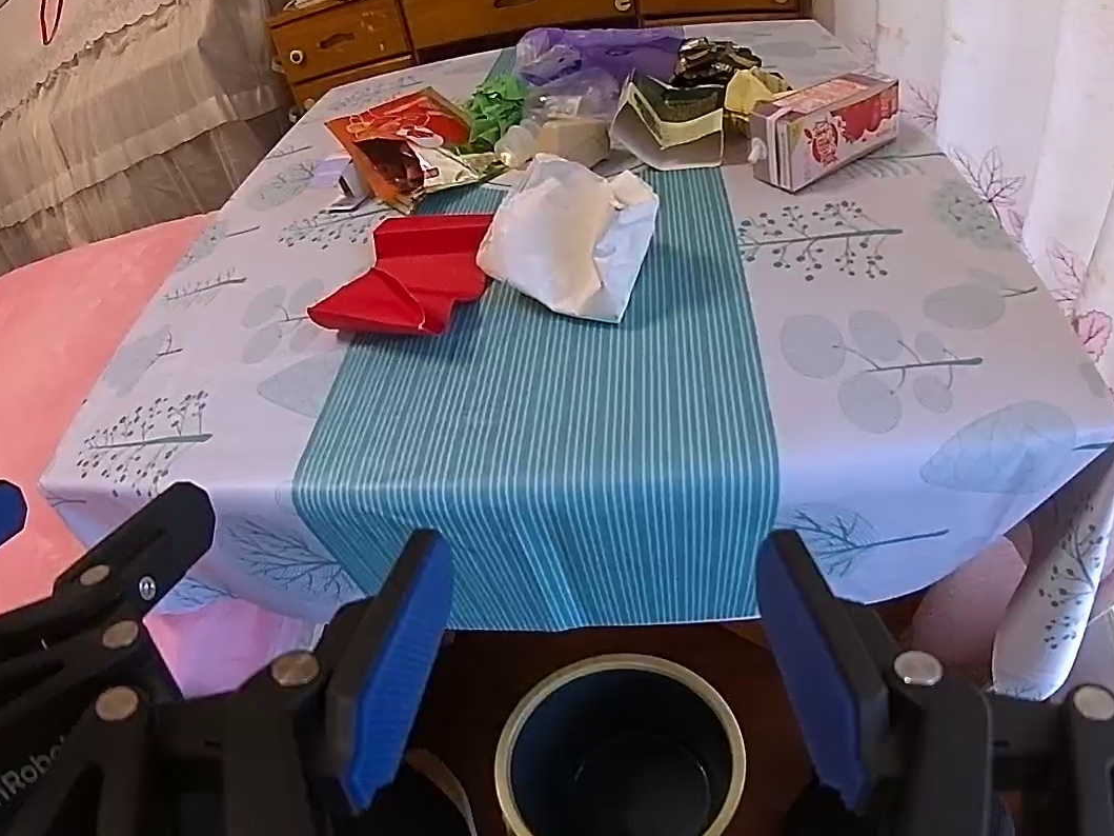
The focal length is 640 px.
Can you estimate how far the pink carton at pixel (x=803, y=135) is from the white paper bag at pixel (x=569, y=239) in m? -> Approximately 0.180 metres.
Which has the lower depth value, the pink carton at pixel (x=803, y=135) or the purple plastic bag at pixel (x=546, y=54)? -> The pink carton.
Which of the two, the dark round bin at pixel (x=622, y=762) or the white paper bag at pixel (x=569, y=239), is further from the camera? -> The dark round bin.
i wonder if the white paper bag at pixel (x=569, y=239) is wider than 0.05 metres -> Yes.
